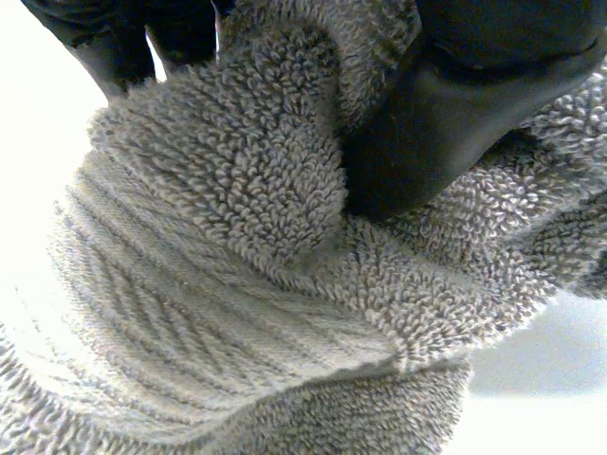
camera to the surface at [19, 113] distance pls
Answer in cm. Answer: 46.1 centimetres.
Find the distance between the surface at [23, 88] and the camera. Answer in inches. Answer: 18.0 inches.
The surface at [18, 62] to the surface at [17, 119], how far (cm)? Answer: 6.9 centimetres.
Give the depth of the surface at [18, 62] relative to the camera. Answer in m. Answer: 0.451 metres.
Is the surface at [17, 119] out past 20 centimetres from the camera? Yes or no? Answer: Yes.
